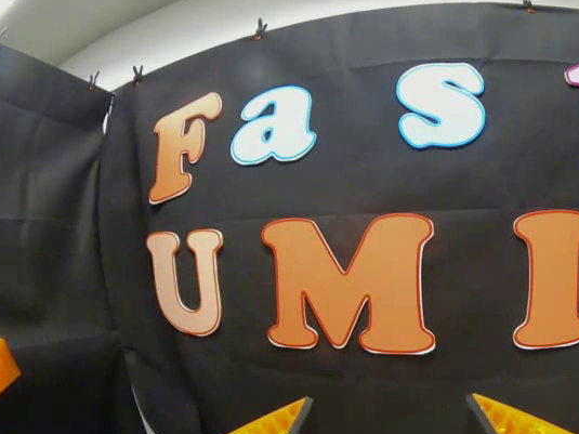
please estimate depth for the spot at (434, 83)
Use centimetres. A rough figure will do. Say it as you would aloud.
sixty-six centimetres

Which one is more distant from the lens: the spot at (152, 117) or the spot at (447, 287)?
the spot at (152, 117)

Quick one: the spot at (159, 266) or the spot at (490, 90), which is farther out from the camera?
the spot at (159, 266)

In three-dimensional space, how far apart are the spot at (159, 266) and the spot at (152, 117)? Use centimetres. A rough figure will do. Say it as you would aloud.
fifty-three centimetres

